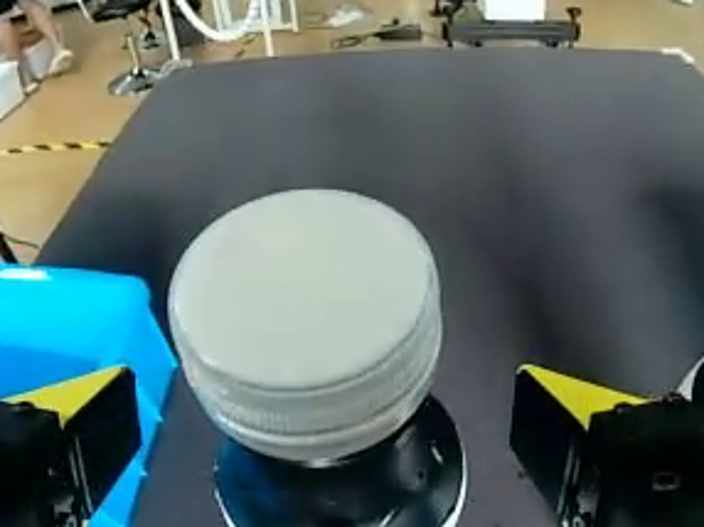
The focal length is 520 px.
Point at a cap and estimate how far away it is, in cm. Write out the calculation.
Position in the image: (304, 296)
Edges: (180, 357), (438, 293)
Apparent size = sqrt((438 - 180)**2 + (357 - 293)**2) = 266 px
Real size ~ 3.7 cm
Depth = focal length * real size / apparent size = 520 * 3.7 / 266 = 7.2 cm
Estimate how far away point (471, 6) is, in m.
2.460
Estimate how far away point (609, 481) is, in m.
0.062
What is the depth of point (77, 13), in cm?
364.1
